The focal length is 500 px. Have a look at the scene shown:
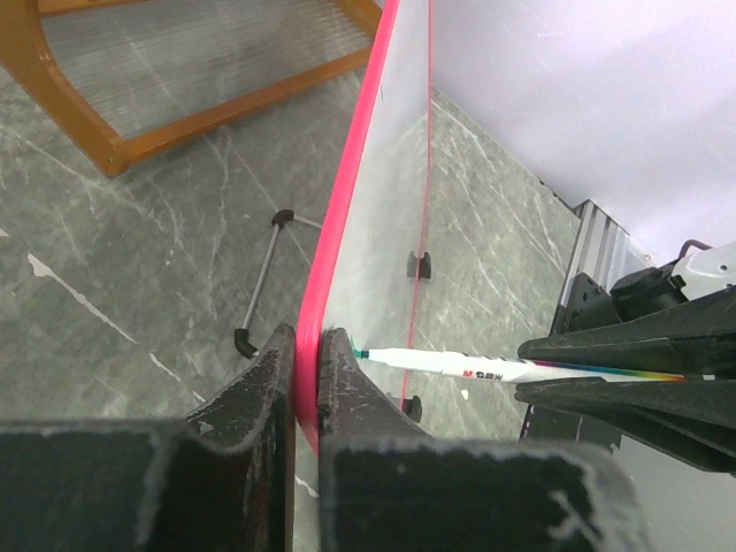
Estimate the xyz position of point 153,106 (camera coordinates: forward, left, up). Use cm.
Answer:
(46.8, 20.9, 16.5)

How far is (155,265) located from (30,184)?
113mm

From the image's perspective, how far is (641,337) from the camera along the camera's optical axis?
174mm

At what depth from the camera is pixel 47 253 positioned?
0.351 m

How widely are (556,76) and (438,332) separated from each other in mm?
465

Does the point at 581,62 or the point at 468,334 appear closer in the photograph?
the point at 468,334

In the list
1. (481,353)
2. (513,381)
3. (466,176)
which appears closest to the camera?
(513,381)

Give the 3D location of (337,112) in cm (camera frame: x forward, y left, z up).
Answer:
(61.4, 3.8, 20.3)

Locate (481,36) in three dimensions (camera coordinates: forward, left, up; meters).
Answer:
(0.753, -0.168, 0.359)

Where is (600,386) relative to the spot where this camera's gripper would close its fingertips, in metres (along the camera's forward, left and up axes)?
(0.028, -0.096, -0.020)

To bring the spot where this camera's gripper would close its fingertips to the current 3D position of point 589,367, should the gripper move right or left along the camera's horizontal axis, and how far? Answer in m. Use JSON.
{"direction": "right", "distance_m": 0.099}

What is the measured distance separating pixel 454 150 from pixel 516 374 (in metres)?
0.561

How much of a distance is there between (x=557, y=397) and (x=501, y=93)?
70.7cm

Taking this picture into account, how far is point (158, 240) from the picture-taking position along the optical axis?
1.321 feet

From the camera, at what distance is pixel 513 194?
729mm

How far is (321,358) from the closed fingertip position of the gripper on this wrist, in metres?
0.029

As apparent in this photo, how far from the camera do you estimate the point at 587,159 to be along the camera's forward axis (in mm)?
801

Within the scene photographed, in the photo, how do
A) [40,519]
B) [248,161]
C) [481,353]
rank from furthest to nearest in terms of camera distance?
[481,353]
[248,161]
[40,519]

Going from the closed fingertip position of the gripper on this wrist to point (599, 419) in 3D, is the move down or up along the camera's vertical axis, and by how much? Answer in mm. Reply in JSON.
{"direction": "down", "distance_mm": 37}

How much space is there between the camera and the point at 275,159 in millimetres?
519

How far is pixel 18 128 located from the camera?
0.385m

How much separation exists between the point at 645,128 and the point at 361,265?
719 mm

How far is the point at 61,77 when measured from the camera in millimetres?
377

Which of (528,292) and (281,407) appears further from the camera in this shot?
(528,292)

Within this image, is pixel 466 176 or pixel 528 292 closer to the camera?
pixel 528 292

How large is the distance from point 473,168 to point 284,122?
0.940 feet

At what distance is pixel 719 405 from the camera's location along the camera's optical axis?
0.153 m
